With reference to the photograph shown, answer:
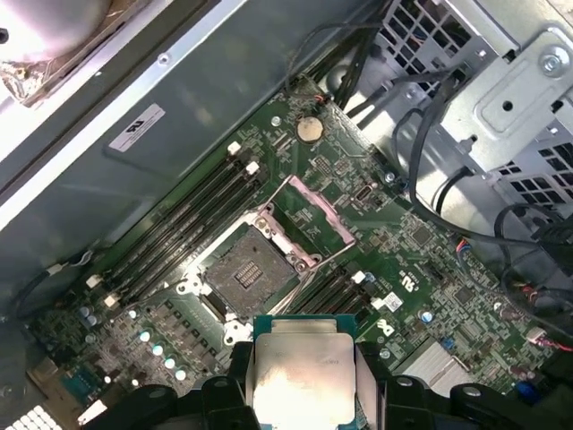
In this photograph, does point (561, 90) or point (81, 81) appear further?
point (81, 81)

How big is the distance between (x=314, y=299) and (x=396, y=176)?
11.8cm

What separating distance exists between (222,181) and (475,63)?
0.628 ft

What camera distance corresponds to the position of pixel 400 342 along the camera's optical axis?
0.929ft

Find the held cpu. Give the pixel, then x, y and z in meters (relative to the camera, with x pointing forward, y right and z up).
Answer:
(300, 381), at (0.151, 0.007, -0.069)

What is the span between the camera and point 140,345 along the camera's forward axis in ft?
0.928

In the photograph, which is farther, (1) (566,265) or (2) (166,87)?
(1) (566,265)

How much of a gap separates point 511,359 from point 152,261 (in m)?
0.297

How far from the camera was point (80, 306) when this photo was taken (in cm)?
28.0

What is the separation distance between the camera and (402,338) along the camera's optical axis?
11.14 inches

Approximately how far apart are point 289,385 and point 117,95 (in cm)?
13.7

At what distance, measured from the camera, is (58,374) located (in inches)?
10.68

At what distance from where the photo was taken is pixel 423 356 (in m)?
0.273

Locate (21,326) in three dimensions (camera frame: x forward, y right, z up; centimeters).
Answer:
(24.9, -18.6, -7.6)

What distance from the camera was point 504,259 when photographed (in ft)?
0.957

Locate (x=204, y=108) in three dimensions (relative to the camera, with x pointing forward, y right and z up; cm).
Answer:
(21.4, -4.8, 6.7)

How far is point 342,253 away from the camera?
28.4 centimetres

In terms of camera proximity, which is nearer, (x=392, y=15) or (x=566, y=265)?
(x=566, y=265)

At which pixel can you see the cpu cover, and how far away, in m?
(321, 206), 0.283 m
